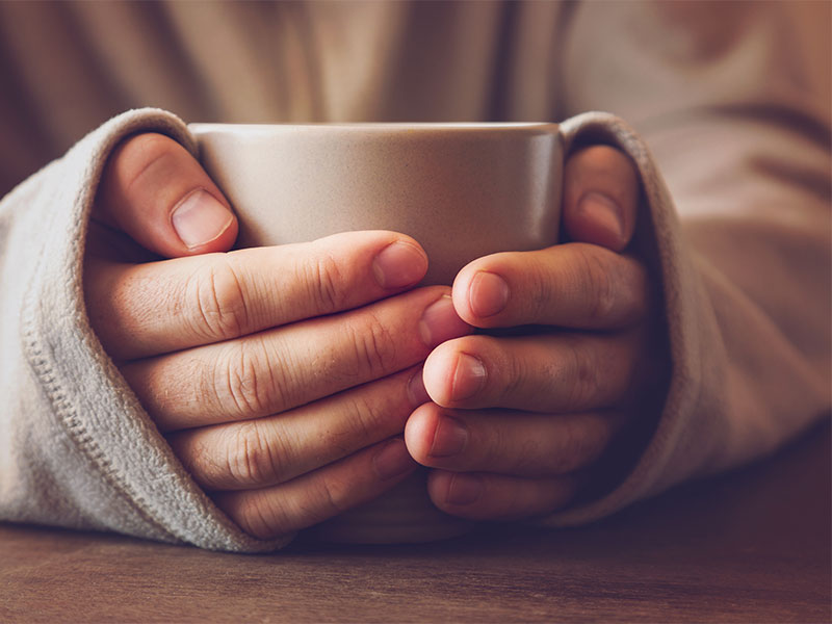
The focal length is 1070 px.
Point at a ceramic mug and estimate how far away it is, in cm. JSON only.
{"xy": [405, 198], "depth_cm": 25.9}
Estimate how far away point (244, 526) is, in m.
0.276
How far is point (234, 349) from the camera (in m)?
0.275
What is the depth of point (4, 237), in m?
0.310
